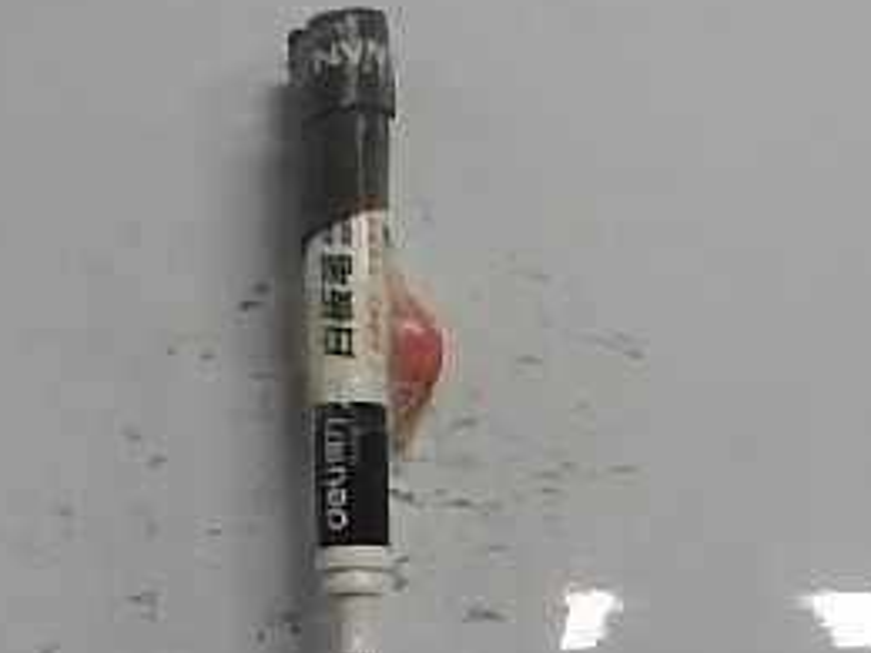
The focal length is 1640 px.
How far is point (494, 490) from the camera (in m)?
0.34
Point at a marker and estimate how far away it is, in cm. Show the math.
Pixel: (336, 51)
Edges: (306, 358), (390, 358)
Size in the image = 390 - 306 = 84 px
Actual size ≈ 1.6 cm
Depth = focal length · actual size / size in the image = 1640 · 1.6 / 84 = 31.2 cm
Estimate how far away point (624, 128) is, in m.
0.35
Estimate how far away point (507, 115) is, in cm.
35.3
